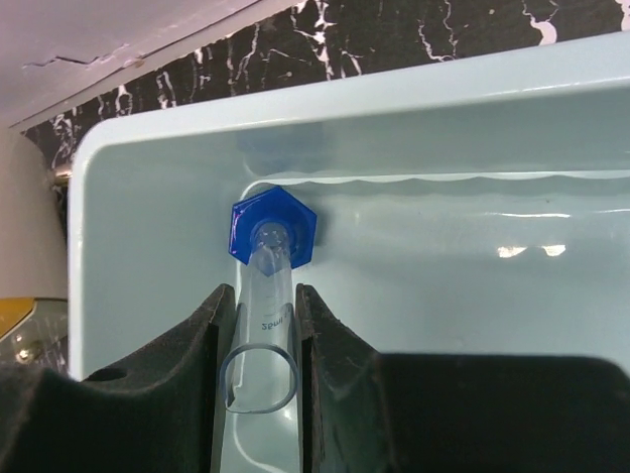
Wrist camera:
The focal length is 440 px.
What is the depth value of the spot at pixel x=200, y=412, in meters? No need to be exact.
Maybe 0.08 m.

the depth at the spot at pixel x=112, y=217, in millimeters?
Roughly 206 mm.

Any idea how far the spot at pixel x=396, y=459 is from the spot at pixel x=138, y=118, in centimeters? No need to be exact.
About 17 cm apart.

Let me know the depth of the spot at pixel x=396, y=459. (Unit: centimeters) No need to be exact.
I'd say 3 cm.

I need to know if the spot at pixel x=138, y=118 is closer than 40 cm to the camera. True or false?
true

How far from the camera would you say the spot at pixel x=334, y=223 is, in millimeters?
About 283 mm from the camera.

